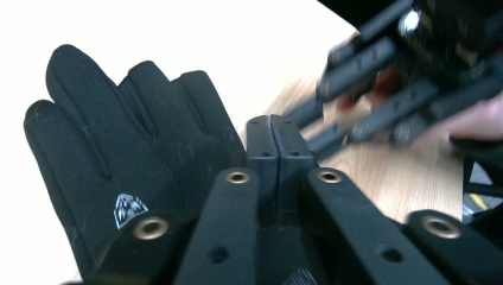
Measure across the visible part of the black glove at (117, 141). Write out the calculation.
Real size ≈ 12.1 cm
Endpoints: (44, 177), (216, 93)
Size in the image = √((216 - 44)² + (177 - 93)²) = 191 px
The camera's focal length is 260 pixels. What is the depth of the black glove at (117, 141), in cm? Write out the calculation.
Distance = focal length × real size / size in the image = 260 × 12.1 / 191 = 16.5 cm
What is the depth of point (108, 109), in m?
0.171
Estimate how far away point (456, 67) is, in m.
0.131
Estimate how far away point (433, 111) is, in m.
0.130
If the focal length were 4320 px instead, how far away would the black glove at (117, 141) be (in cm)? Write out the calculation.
Distance = focal length × real size / size in the image = 4320 × 12.1 / 191 = 273.7 cm
